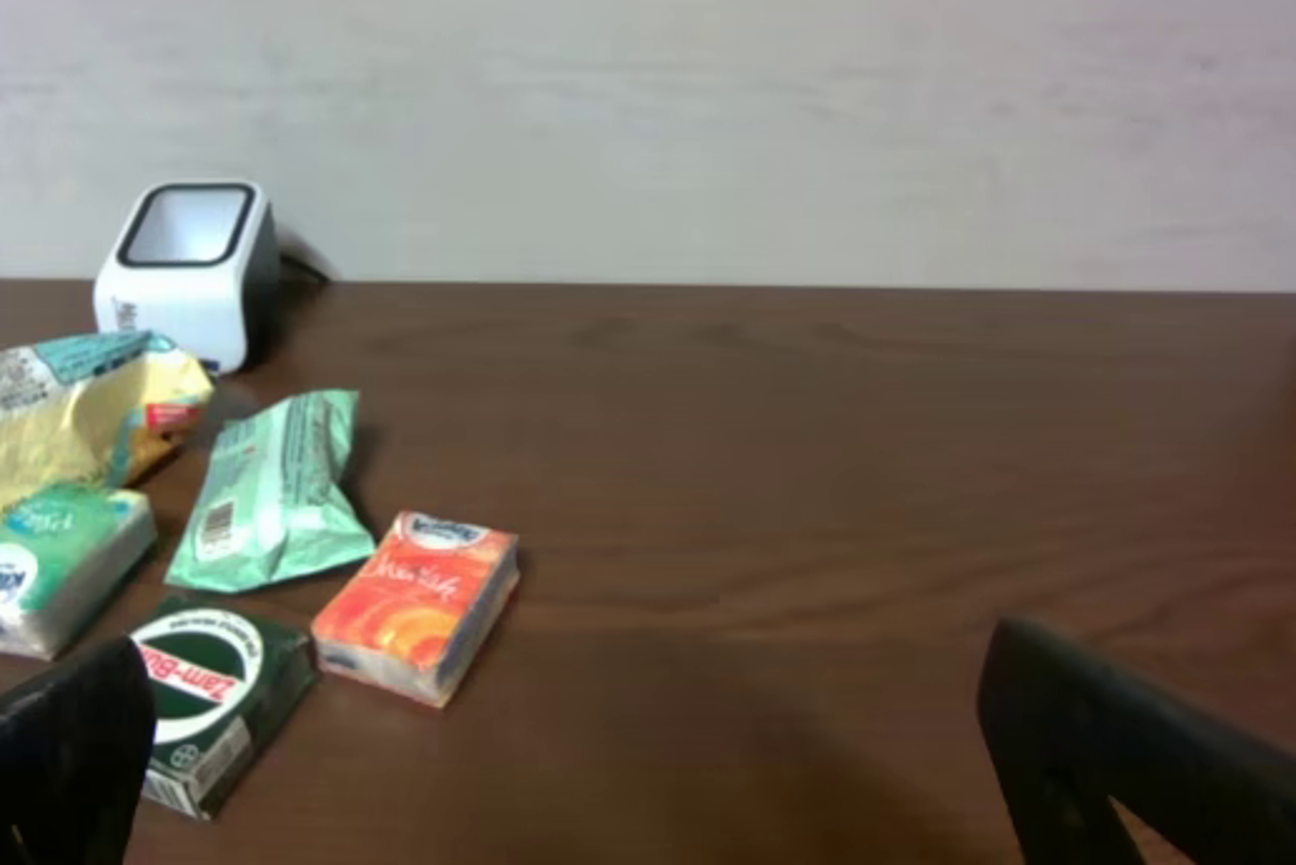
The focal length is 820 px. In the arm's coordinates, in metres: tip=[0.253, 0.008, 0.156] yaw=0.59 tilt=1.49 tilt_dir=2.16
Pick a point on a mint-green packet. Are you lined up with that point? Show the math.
Mint-green packet: pixel (276, 530)
Spot straight below the gripper: below the image
Offset right in the image ≈ -0.114 m
Offset up in the image ≈ 0.195 m
Image right, in the arm's axes = (cos(yaw), sin(yaw)) = (cos(0.59), sin(0.59)) = (0.831, 0.556)
Image up, in the arm's axes = (-sin(yaw), cos(yaw)) = (-0.556, 0.831)
Move = offset right · image right + offset up · image up = -0.114 · (0.831, 0.556) + 0.195 · (-0.556, 0.831) = (-0.203, 0.099) m
New position = tip + move = (0.253, 0.008) + (-0.203, 0.099) = (0.050, 0.107) m
Distance to move = √((-0.203)² + 0.099²) = 0.226 m
Lined up (within 0.02 m)? 0.226 ≥ 0.02, so no
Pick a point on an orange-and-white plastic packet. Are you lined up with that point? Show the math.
Orange-and-white plastic packet: pixel (404, 623)
Spot straight below the gripper: below the image
Offset right in the image ≈ -0.054 m
Offset up in the image ≈ 0.146 m
Image right, in the arm's axes = (cos(yaw), sin(yaw)) = (cos(0.59), sin(0.59)) = (0.831, 0.556)
Image up, in the arm's axes = (-sin(yaw), cos(yaw)) = (-0.556, 0.831)
Move = offset right · image right + offset up · image up = -0.054 · (0.831, 0.556) + 0.146 · (-0.556, 0.831) = (-0.126, 0.091) m
New position = tip + move = (0.253, 0.008) + (-0.126, 0.091) = (0.127, 0.099) m
Distance to move = √((-0.126)² + 0.091²) = 0.155 m
Lined up (within 0.02 m)? 0.155 ≥ 0.02, so no
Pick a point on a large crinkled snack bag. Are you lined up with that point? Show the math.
Large crinkled snack bag: pixel (61, 412)
Spot straight below the gripper: below the image
Offset right in the image ≈ -0.219 m
Offset up in the image ≈ 0.241 m
Image right, in the arm's axes = (cos(yaw), sin(yaw)) = (cos(0.59), sin(0.59)) = (0.831, 0.556)
Image up, in the arm's axes = (-sin(yaw), cos(yaw)) = (-0.556, 0.831)
Move = offset right · image right + offset up · image up = -0.219 · (0.831, 0.556) + 0.241 · (-0.556, 0.831) = (-0.316, 0.079) m
New position = tip + move = (0.253, 0.008) + (-0.316, 0.079) = (-0.063, 0.087) m
Distance to move = √((-0.316)² + 0.079²) = 0.326 m
Lined up (within 0.02 m)? 0.326 ≥ 0.02, so no
